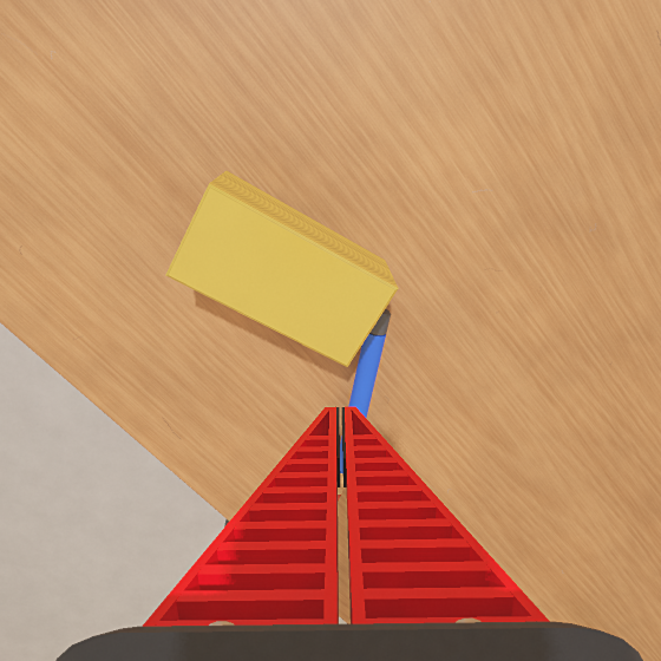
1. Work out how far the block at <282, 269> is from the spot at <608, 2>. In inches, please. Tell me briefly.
Around 8.0 in.
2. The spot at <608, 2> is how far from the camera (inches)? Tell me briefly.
Approximately 10.1 in.
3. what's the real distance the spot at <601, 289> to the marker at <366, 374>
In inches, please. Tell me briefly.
Roughly 5.8 in.
